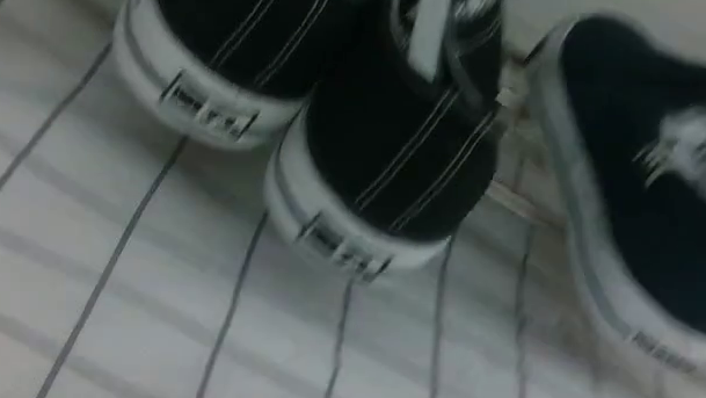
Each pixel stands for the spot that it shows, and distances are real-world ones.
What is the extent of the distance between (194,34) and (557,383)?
0.842 ft

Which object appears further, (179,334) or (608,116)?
(608,116)

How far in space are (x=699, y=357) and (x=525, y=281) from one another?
137 mm

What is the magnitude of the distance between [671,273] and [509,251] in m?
0.15

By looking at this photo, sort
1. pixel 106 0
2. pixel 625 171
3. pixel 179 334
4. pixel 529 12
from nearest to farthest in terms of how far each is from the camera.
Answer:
1. pixel 179 334
2. pixel 625 171
3. pixel 106 0
4. pixel 529 12

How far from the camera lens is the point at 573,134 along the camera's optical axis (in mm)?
476

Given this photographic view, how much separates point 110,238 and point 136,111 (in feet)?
0.25

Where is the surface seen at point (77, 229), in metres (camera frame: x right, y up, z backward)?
(-0.100, -0.010, -0.393)

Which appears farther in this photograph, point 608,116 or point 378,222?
point 608,116

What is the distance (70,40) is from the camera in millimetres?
465

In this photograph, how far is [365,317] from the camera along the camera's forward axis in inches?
17.76

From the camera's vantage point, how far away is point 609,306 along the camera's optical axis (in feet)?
1.38

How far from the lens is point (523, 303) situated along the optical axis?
527mm

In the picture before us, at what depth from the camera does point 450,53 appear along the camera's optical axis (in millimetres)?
363

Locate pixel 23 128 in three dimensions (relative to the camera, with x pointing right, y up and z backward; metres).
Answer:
(-0.125, 0.028, -0.413)

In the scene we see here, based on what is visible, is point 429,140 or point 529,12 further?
point 529,12

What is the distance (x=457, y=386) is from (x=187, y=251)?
0.13 meters

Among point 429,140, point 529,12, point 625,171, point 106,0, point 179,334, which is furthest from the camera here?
point 529,12

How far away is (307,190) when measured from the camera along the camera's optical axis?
0.35 meters

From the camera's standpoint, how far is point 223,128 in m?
0.36

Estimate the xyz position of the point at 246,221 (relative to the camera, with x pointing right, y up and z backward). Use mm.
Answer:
(-45, -9, -449)

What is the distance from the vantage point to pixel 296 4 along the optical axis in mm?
337

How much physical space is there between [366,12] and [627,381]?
0.892 ft
